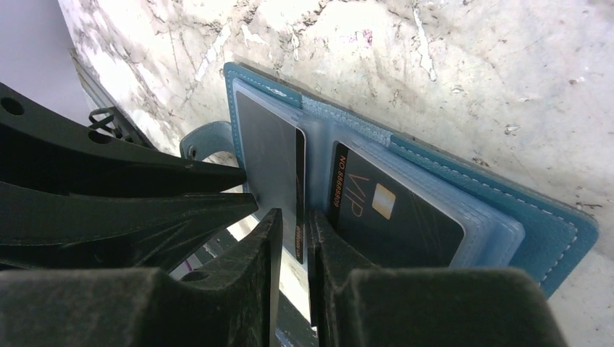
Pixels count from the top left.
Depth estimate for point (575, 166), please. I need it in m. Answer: Around 0.073 metres
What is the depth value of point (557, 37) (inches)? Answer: Around 2.6 inches
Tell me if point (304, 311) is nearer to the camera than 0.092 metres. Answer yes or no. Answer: No
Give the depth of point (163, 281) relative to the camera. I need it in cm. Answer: Around 3.3 centimetres
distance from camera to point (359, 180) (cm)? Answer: Around 11.3 centimetres
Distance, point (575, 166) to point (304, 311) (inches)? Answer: Around 7.5 inches
